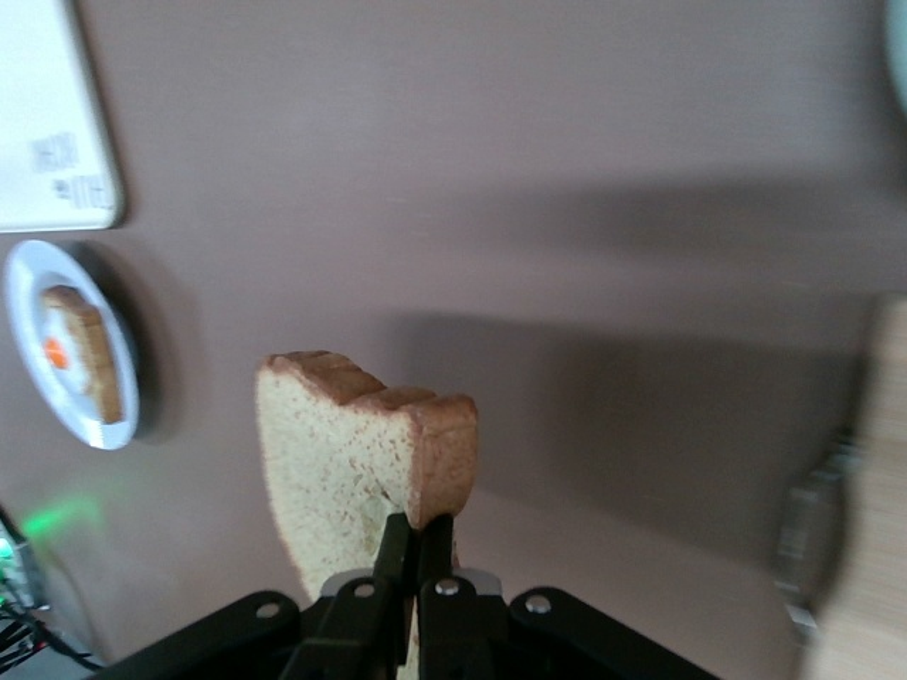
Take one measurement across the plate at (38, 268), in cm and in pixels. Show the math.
True size ~ 22.0 cm
Edge pixels: (19, 244), (126, 443)
Apparent size = sqrt((126 - 19)**2 + (443 - 244)**2) = 226 px
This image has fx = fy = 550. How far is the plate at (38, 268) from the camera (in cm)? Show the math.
Depth = focal length * true size / apparent size = 550 * 22.0 / 226 = 53.5 cm
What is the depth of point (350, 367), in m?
0.201
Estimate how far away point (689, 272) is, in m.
0.250
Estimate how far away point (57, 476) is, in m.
0.784
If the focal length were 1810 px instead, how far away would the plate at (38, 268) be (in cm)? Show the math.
Depth = focal length * true size / apparent size = 1810 * 22.0 / 226 = 176.2 cm
